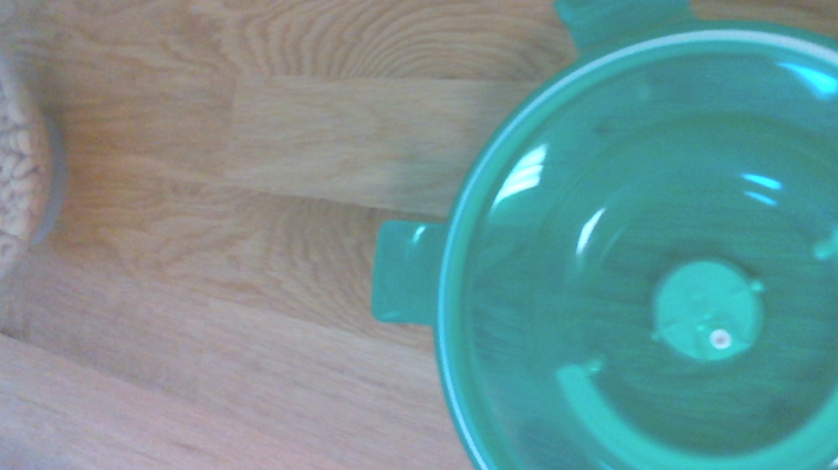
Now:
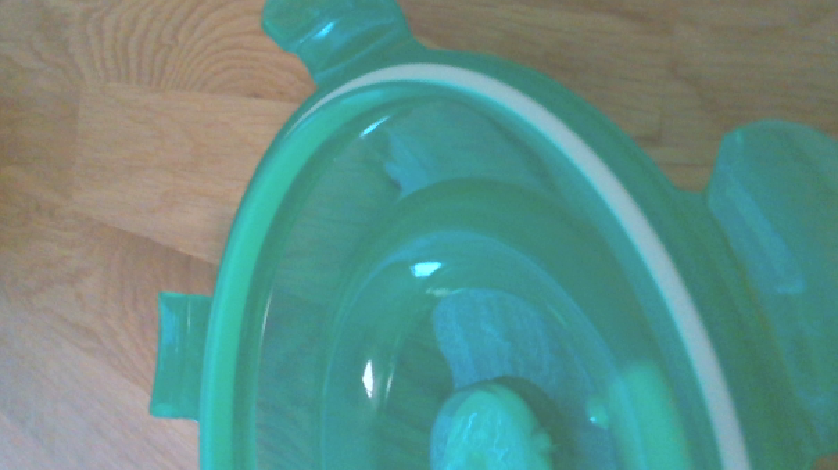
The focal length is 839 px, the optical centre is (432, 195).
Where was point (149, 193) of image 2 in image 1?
[325, 162]
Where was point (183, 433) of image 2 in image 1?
[367, 349]
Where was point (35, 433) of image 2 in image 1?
[166, 387]
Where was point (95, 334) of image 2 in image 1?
[254, 287]
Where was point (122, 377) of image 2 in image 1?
[291, 319]
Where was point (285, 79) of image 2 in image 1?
[485, 64]
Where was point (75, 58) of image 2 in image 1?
[229, 57]
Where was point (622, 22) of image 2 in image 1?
[803, 13]
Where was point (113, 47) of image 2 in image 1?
[279, 46]
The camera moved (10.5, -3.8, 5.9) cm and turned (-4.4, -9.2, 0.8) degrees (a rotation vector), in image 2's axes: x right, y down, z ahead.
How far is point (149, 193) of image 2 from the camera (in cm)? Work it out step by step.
Match in image 1: (325, 162)
Lens distortion: small
Without the rotation = (325, 162) rotated by (4.4, 9.2, -0.8) degrees = (459, 98)
Shift in x = 459 − 149 = 310 px
Pixels from centre = 459 − 432 = 27 px
Depth = (focal length × move right − pixels from centre × move ahead) ÷ shift = (839 × 10.5 − 27 × 5.9) ÷ 310 = (8809.5 − 159.3) ÷ 310 = 8650.2 ÷ 310 = 27.9 cm
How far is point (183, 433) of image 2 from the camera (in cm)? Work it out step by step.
Match in image 1: (367, 349)
Lens distortion: small
Without the rotation = (367, 349) rotated by (4.4, 9.2, -0.8) degrees = (504, 283)
Shift in x = 504 − 183 = 321 px
Pixels from centre = 504 − 432 = 72 px
Depth = (focal length × move right − pixels from centre × move ahead) ÷ shift = (839 × 10.5 − 72 × 5.9) ÷ 321 = (8809.5 − 424.8) ÷ 321 = 8384.7 ÷ 321 = 26.1 cm
